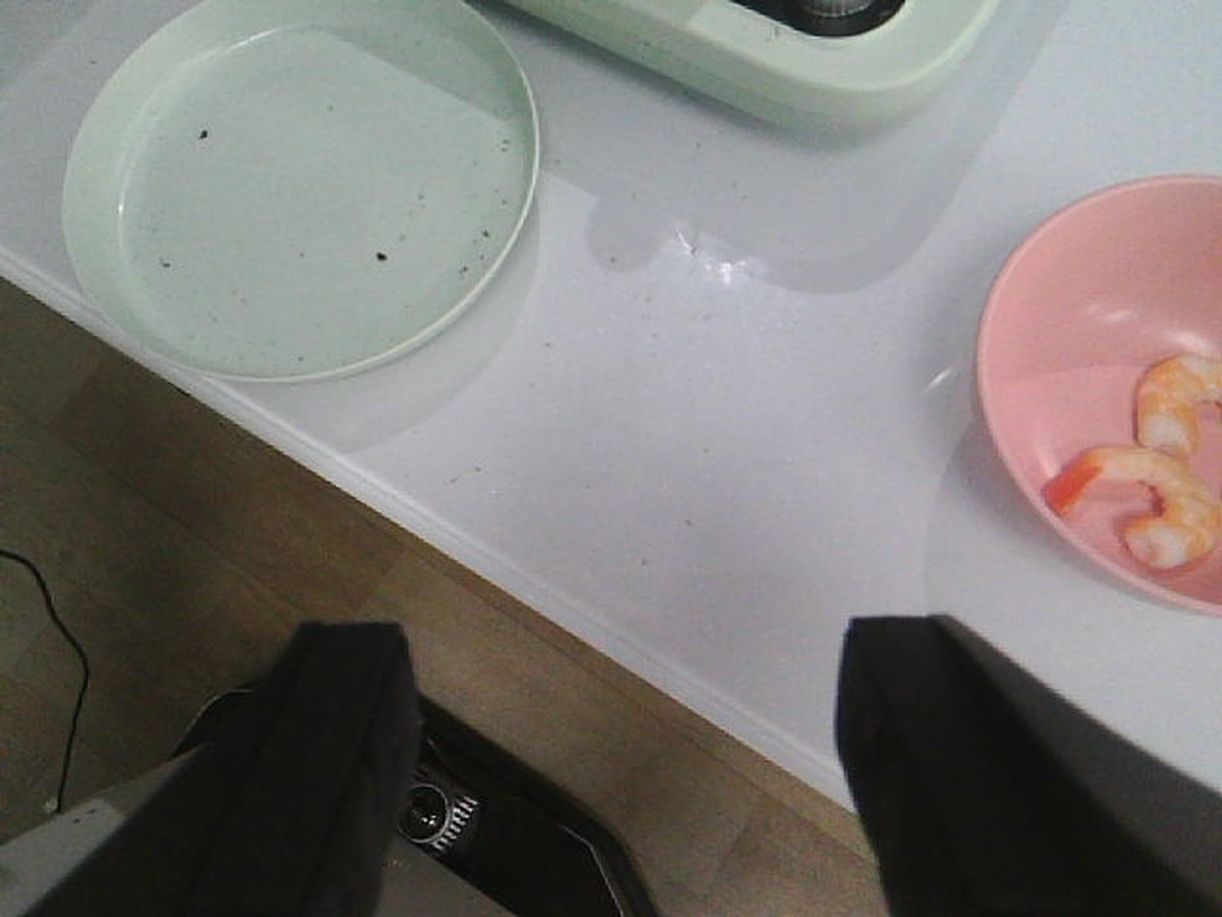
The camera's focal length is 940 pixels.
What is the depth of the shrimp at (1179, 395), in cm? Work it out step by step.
Real size ~ 3.5 cm
Opposite edges: (1179, 356), (1179, 455)
Size in the image = 455 - 356 = 99 px
Depth = focal length * real size / size in the image = 940 * 3.5 / 99 = 33.2 cm
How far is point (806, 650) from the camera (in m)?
0.310
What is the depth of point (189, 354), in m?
0.353
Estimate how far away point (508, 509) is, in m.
0.332
